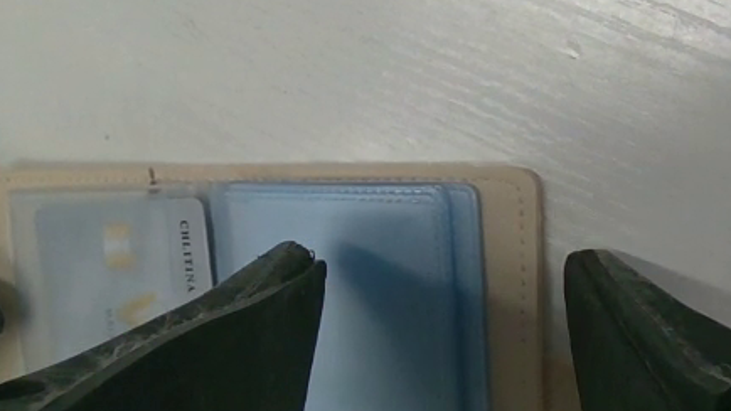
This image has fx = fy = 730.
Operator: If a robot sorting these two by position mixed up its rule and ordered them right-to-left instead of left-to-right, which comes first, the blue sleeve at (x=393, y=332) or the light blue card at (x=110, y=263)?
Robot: The blue sleeve
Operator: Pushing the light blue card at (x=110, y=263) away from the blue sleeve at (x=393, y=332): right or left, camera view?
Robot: Left
